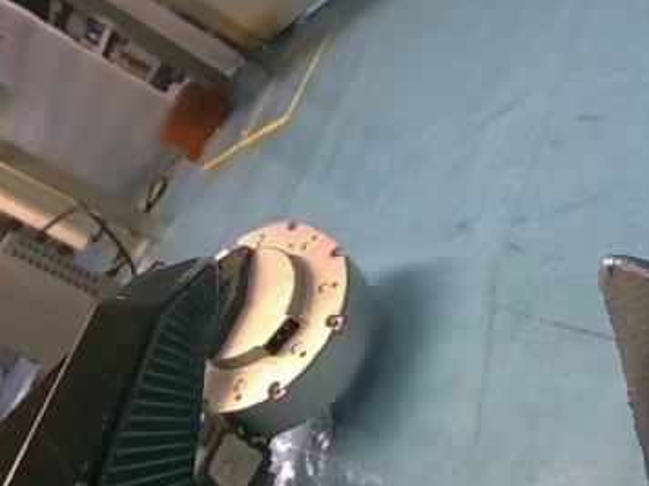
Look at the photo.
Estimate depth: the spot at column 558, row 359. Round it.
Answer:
It's 23 cm away.
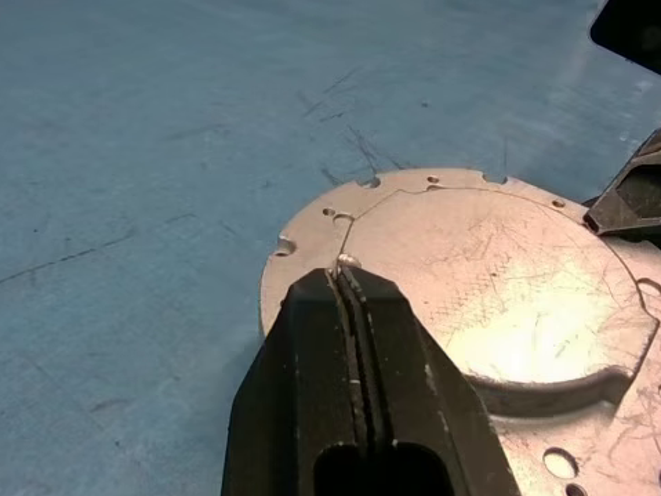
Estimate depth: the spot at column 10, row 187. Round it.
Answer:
It's 18 cm away.
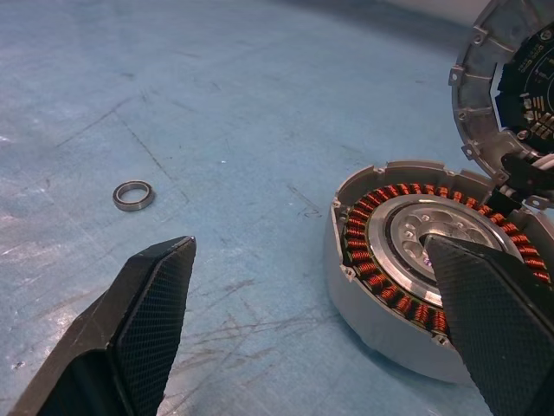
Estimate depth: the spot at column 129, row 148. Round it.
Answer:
It's 22 cm away.
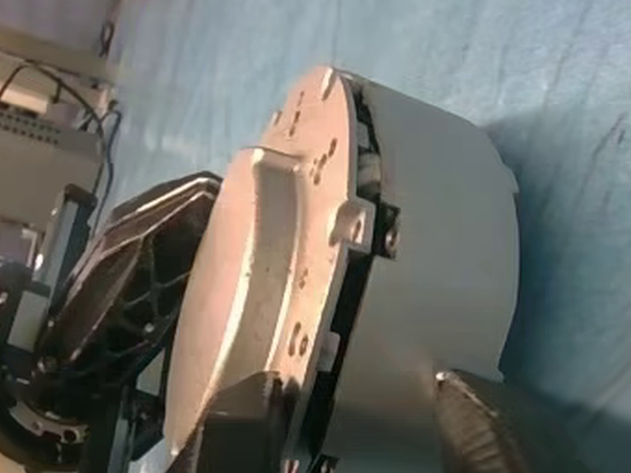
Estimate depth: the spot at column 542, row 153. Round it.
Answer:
It's 13 cm away.
